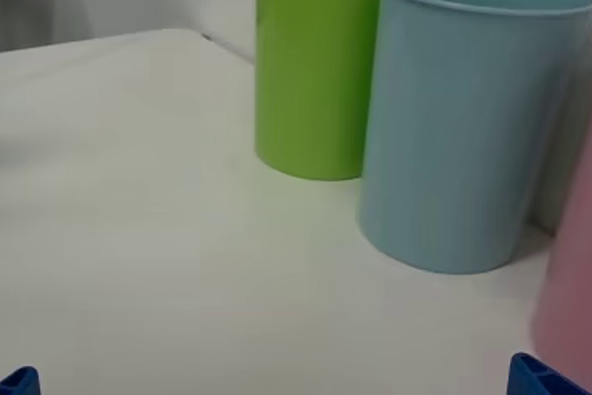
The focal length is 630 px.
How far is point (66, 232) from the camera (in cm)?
55.8
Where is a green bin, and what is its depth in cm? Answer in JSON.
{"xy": [316, 12], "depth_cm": 56.7}
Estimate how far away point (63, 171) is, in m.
0.650
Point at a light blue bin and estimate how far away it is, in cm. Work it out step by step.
Pixel: (466, 93)
Edges: (370, 111), (551, 127)
Size in pixels = √((551 - 370)² + (127 - 111)²) = 182 px
Real size ≈ 13.9 cm
Distance = focal length × real size / size in pixels = 630 × 13.9 / 182 = 48.1 cm
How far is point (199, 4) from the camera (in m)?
1.051
